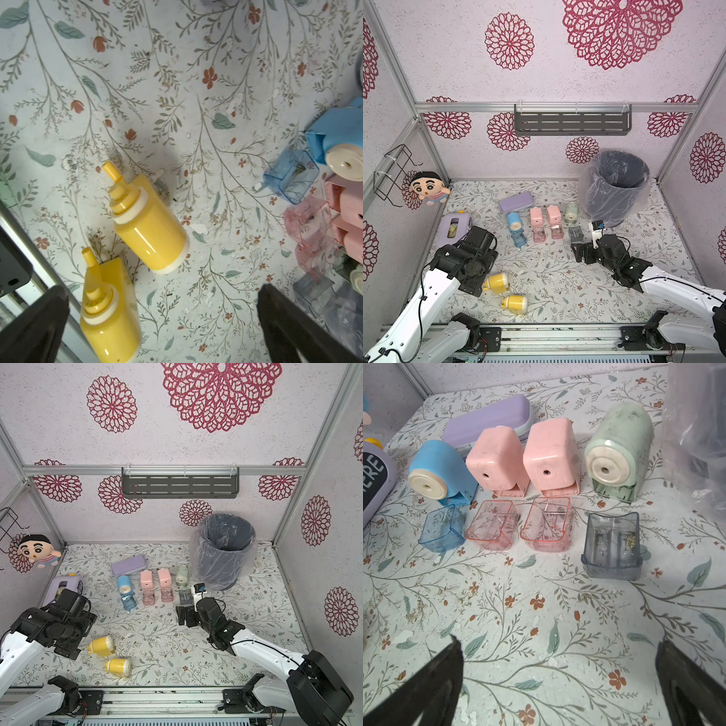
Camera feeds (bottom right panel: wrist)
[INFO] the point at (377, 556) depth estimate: 14.6 inches
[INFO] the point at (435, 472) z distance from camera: 11.4 inches
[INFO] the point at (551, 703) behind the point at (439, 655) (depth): 4.0 inches
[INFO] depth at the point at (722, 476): 6.1 inches
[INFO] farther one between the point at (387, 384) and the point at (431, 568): the point at (387, 384)
